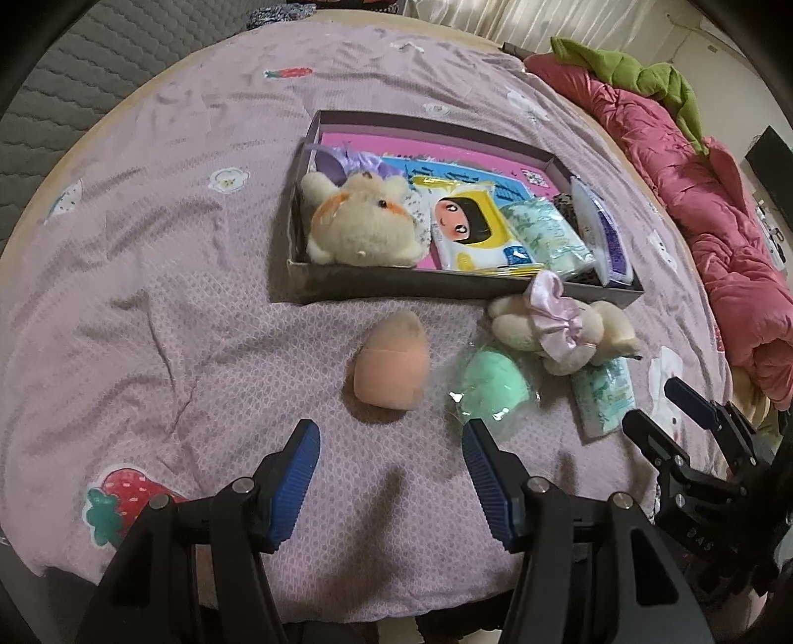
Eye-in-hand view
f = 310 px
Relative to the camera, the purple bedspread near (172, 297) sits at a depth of 14.6 cm.
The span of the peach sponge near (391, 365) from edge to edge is 3.7 cm.
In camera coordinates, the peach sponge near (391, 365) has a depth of 14.7 cm.
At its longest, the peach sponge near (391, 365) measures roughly 5.4 cm.
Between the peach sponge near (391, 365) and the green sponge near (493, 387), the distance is 5.6 cm.
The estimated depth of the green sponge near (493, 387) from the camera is 15.4 cm.
